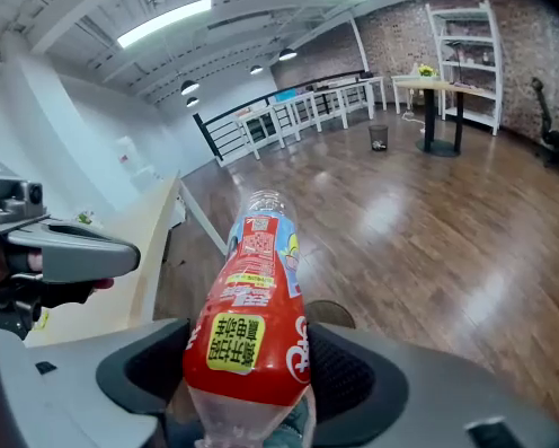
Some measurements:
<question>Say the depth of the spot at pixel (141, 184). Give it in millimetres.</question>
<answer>approx. 1572 millimetres</answer>
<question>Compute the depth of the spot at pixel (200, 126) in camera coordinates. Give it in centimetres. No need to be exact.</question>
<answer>approx. 361 centimetres</answer>
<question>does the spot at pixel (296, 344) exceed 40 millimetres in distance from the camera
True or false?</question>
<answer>true</answer>
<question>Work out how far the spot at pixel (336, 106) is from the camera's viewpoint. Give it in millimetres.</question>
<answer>approx. 3717 millimetres</answer>
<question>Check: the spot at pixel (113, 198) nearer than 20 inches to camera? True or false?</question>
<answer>false</answer>
